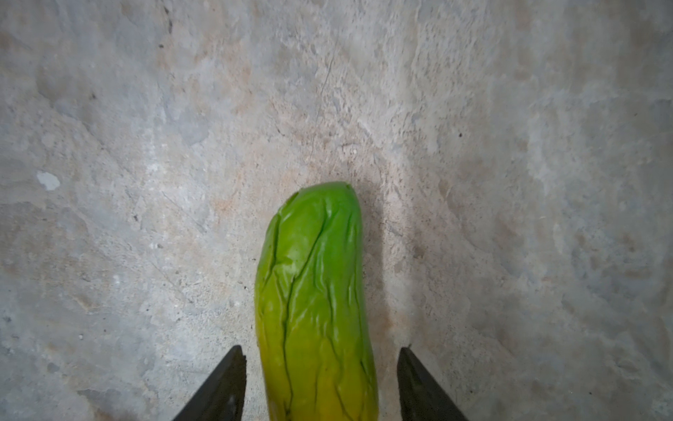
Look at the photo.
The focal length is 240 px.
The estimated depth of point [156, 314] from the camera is 4.2 inches.
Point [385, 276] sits 5.0 inches from the camera.
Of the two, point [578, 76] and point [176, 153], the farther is point [578, 76].
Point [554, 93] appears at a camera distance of 5.5 inches.
